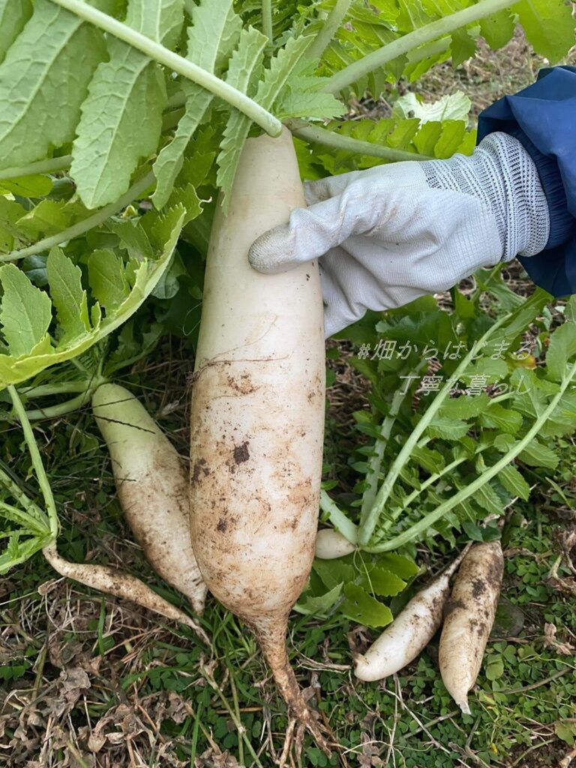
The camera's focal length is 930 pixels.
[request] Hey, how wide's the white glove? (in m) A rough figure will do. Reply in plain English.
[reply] From the image, the width of the white glove is estimated at 0.09 m.
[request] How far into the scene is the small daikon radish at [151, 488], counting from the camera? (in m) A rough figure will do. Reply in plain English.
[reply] From where the picture was taken, the small daikon radish at [151, 488] is about 0.68 m away.
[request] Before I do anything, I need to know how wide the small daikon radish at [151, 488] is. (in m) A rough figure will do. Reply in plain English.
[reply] In reality, the small daikon radish at [151, 488] is 0.05 m wide.
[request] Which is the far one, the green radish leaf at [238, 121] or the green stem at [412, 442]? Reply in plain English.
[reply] Looking at the green radish leaf at [238, 121] and the green stem at [412, 442], the one further back is the green stem.
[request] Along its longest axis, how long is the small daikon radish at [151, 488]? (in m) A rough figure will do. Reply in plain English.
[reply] The estimate for the length of the small daikon radish at [151, 488] is 0.18 m.
